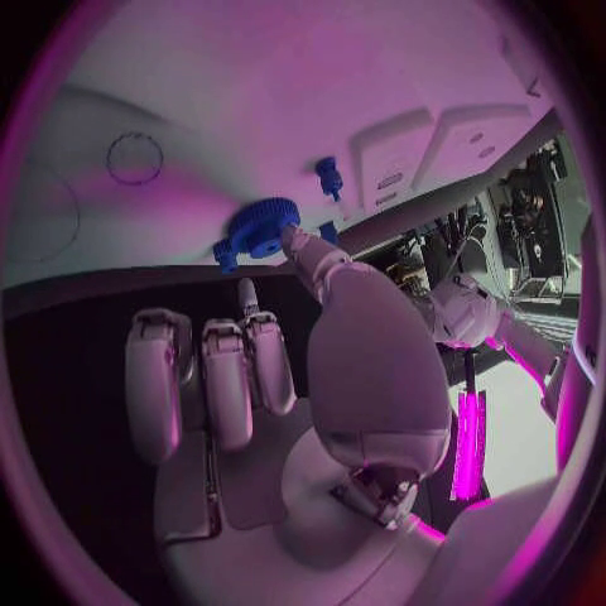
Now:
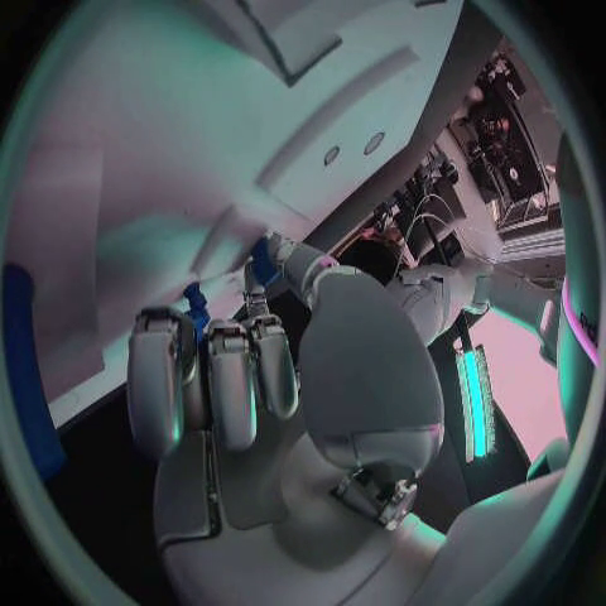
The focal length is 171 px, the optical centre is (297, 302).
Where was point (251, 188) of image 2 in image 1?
[439, 114]
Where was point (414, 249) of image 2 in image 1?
[433, 284]
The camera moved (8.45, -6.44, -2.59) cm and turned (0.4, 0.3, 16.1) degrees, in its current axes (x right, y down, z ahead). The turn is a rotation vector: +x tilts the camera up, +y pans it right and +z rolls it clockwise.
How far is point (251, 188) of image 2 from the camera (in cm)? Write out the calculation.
In image 1: (439, 114)
Lens distortion: too large to triangulate
Depth ~ 8.5 cm
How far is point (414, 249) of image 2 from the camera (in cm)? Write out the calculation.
In image 1: (433, 284)
Lens distortion: too large to triangulate
Depth ~ 111.0 cm
